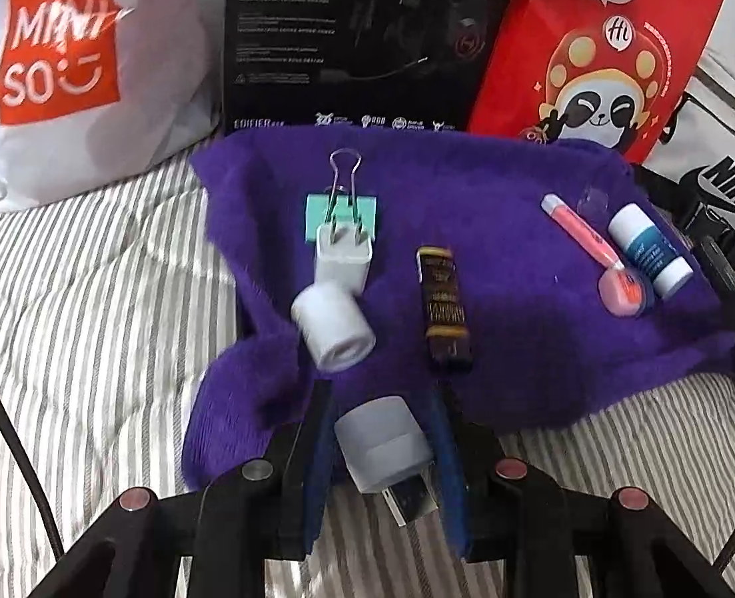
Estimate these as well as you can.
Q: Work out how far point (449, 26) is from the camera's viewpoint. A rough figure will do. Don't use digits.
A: Two hundred fifty-one millimetres
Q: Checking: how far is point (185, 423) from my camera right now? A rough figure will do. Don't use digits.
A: One hundred sixty-five millimetres
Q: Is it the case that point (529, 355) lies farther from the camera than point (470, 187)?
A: No
